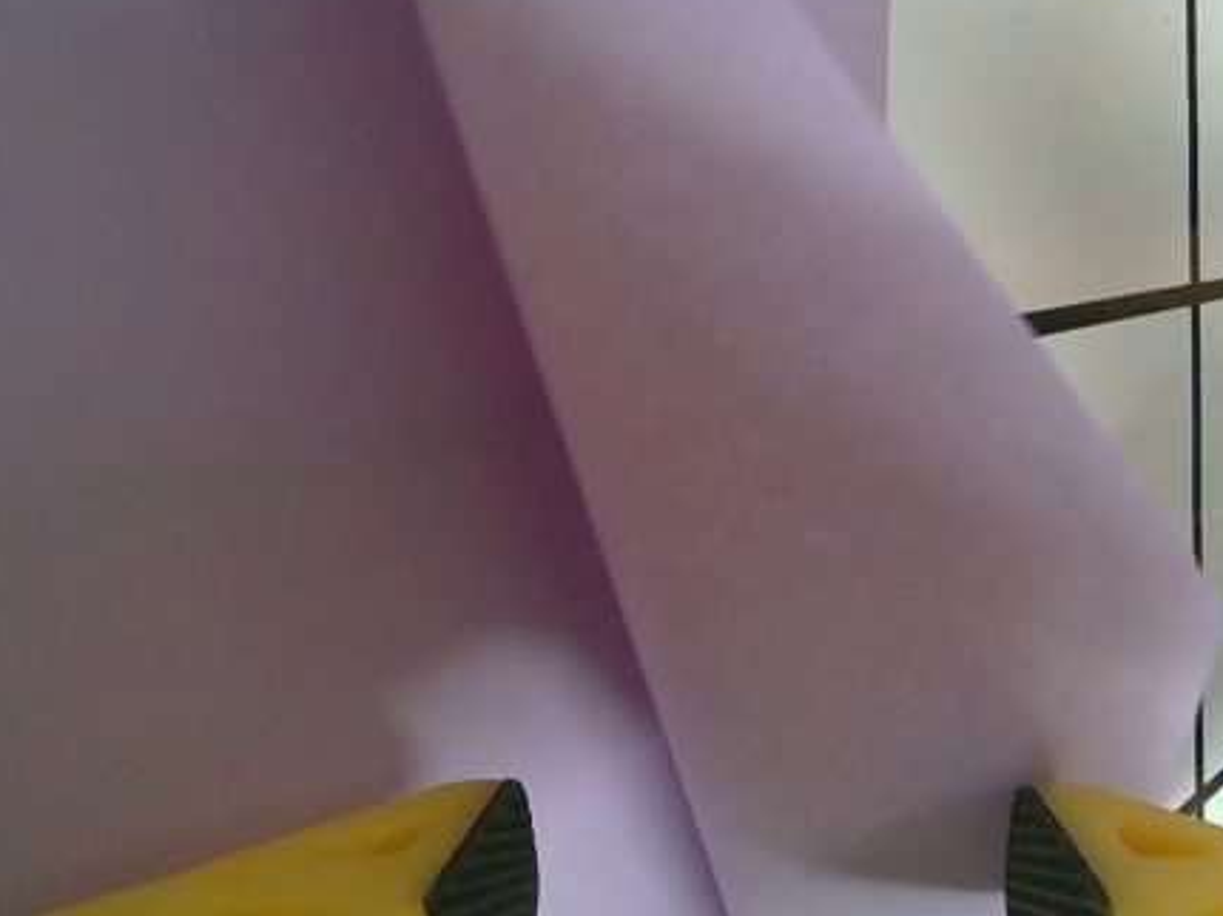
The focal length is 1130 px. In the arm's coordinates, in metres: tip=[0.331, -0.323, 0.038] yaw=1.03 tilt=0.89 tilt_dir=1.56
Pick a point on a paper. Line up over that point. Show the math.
Paper: at (263, 567)
Where the gripper would land: (565, 752)
Error right in the picture ≈ -0.029 m
Error up in the picture ≈ 0.023 m
Picture right, in the arm's axes = (cos(yaw), sin(yaw)) = (cos(1.03), sin(1.03)) = (0.515, 0.857)
Picture up, in the arm's axes = (-sin(yaw), cos(yaw)) = (-0.857, 0.515)
Move = error right · picture right + error up · picture up = -0.029 · (0.515, 0.857) + 0.023 · (-0.857, 0.515) = (-0.035, -0.013) m
Goal = tip + move = (0.331, -0.323) + (-0.035, -0.013) = (0.296, -0.336) m
Distance to move = √((-0.035)² + (-0.013)²) = 0.037 m
Lined up before moving (within 0.02 m)? 0.037 ≥ 0.02, so no
